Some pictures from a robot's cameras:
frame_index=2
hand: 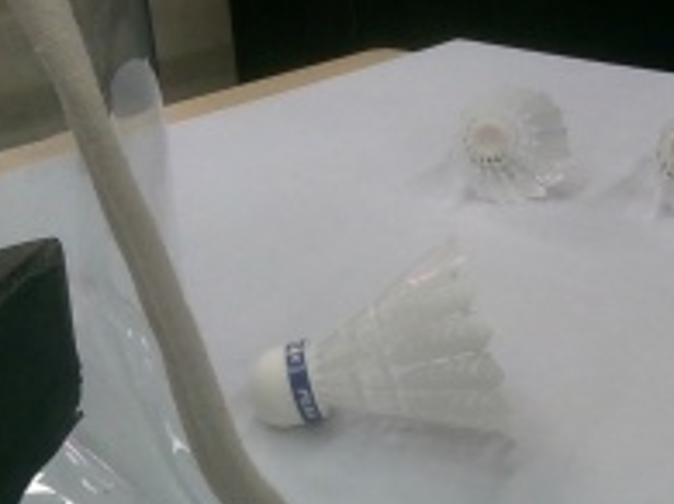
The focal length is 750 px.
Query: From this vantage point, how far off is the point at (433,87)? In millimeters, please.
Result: Roughly 578 mm from the viewpoint.
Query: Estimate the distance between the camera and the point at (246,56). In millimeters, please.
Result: Roughly 1569 mm from the viewpoint.
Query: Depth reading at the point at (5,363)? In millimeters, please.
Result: Around 77 mm.
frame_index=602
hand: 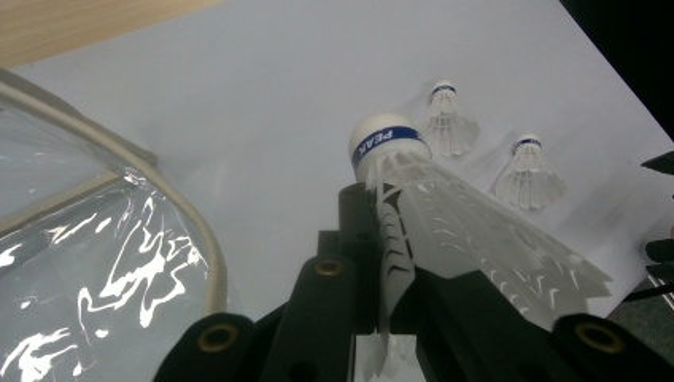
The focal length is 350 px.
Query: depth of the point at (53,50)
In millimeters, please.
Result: About 314 mm from the camera.
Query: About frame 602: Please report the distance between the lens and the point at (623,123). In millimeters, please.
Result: Around 434 mm.
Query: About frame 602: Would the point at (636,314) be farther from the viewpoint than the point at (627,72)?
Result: yep
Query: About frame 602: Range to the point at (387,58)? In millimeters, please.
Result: 388 mm, roughly.
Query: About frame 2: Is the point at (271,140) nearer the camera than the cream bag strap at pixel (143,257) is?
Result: nope
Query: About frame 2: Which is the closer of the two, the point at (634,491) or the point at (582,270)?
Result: The point at (634,491) is closest.
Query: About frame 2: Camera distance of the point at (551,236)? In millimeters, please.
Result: About 362 mm.
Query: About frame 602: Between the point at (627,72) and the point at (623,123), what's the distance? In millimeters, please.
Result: approx 85 mm
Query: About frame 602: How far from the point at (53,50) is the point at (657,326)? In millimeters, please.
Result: About 1694 mm.
